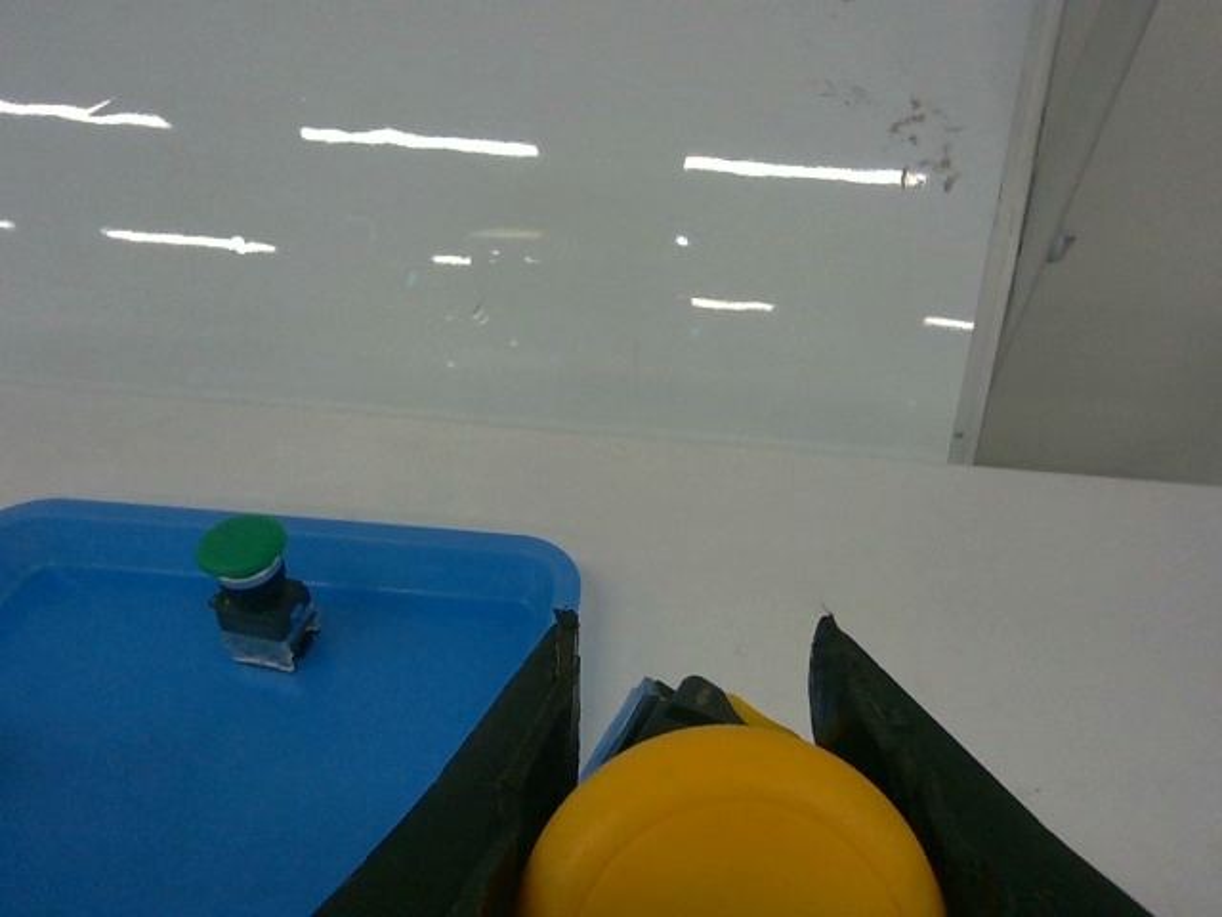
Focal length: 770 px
Q: Within the frame, could more equal-width items be lined up side by side to the right of the green button at pixel (239, 545) than to its left?
A: yes
Q: Would the left arm have the shorter reach to the green button at pixel (239, 545), if arms stood at the photo's left and right edges?
A: yes
